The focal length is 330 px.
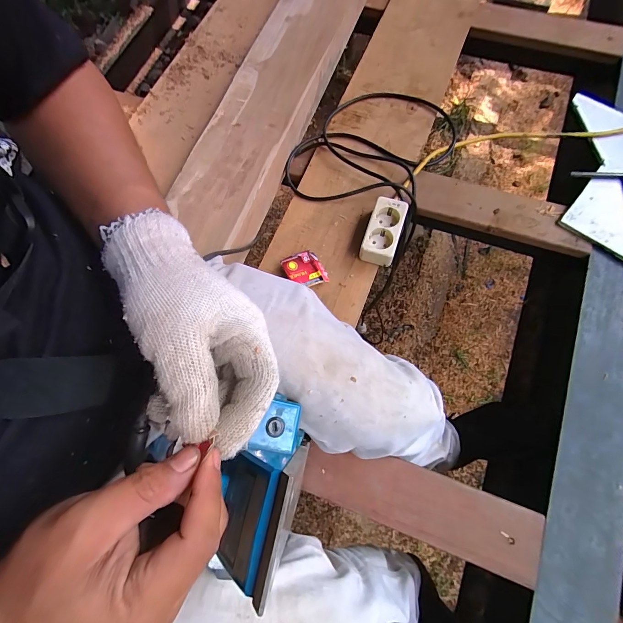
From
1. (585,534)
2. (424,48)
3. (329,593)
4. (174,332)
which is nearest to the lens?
(174,332)

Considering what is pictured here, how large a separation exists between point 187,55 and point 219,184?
43.7 centimetres

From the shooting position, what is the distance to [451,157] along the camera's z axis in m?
1.886

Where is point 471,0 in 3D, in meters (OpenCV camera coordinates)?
(0.379, -0.736, 0.786)

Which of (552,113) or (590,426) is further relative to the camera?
(552,113)

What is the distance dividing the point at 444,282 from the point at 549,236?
1.007 meters

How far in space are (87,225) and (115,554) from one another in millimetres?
215

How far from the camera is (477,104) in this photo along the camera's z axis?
1.989 m

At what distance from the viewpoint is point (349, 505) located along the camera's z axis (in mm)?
467

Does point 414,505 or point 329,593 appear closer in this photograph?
point 329,593

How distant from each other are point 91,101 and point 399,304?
140.8 centimetres

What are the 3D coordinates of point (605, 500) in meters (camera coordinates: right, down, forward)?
(0.410, 0.263, 0.464)

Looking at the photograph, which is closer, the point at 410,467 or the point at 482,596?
the point at 410,467

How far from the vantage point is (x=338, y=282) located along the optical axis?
557mm

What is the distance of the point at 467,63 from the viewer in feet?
7.034

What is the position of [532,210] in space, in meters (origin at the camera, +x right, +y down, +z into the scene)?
(0.405, -0.184, 0.609)

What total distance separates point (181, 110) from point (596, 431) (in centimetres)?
93.9

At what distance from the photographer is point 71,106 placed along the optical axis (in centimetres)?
25.2

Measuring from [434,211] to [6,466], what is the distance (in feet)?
2.127

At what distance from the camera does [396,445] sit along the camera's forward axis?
1.240 ft

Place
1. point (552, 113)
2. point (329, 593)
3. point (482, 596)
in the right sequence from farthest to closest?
point (552, 113), point (482, 596), point (329, 593)

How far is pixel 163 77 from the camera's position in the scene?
73.1 cm

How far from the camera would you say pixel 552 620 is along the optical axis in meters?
0.421
